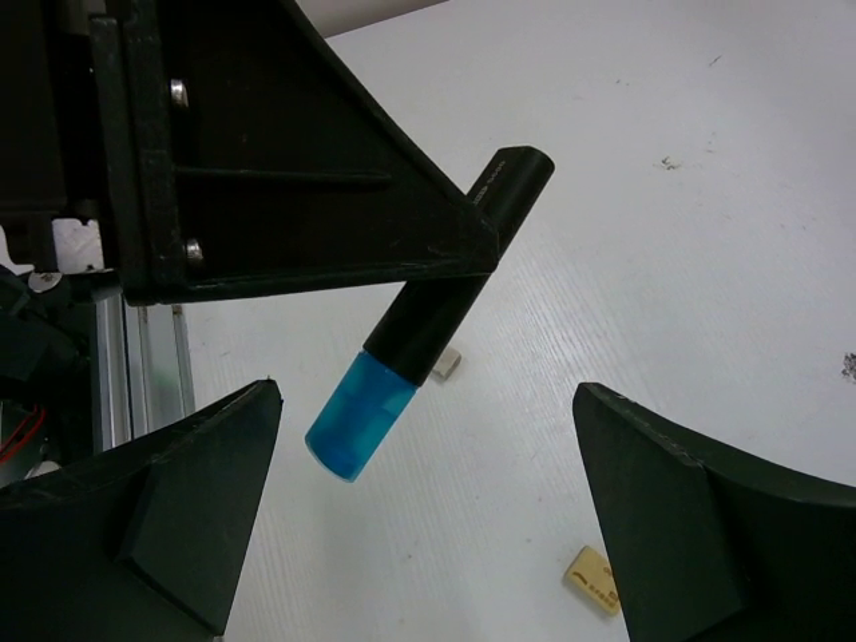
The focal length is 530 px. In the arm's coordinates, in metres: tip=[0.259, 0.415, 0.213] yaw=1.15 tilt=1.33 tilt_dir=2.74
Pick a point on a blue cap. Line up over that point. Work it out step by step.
Blue cap: pixel (369, 397)
Where the gripper would land: (423, 392)
Gap right in the picture ≈ -0.014 m
Gap up in the picture ≈ -0.003 m
Picture right, in the arm's axes = (cos(yaw), sin(yaw)) = (cos(1.15), sin(1.15)) = (0.408, 0.913)
Picture up, in the arm's axes = (-sin(yaw), cos(yaw)) = (-0.913, 0.408)
Move = gap right × picture right + gap up × picture up = -0.014 × (0.408, 0.913) + (-0.003) × (-0.913, 0.408) = (-0.003, -0.014) m
New position = tip + move = (0.259, 0.415) + (-0.003, -0.014) = (0.256, 0.401) m
Length of the move = √((-0.003)² + (-0.014)²) = 0.014 m
Lined up before moving (within 0.02 m)? 0.014 < 0.02, so yes
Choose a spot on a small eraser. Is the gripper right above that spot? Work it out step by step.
Small eraser: pixel (590, 571)
Where the gripper would land: (423, 392)
Gap right in the picture ≈ 0.076 m
Gap up in the picture ≈ -0.040 m
Picture right, in the arm's axes = (cos(yaw), sin(yaw)) = (cos(1.15), sin(1.15)) = (0.408, 0.913)
Picture up, in the arm's axes = (-sin(yaw), cos(yaw)) = (-0.913, 0.408)
Move = gap right × picture right + gap up × picture up = 0.076 × (0.408, 0.913) + (-0.040) × (-0.913, 0.408) = (0.068, 0.053) m
New position = tip + move = (0.259, 0.415) + (0.068, 0.053) = (0.327, 0.468) m
Length of the move = √(0.068² + 0.053²) = 0.086 m
Lined up (within 0.02 m)? 0.086 ≥ 0.02, so no
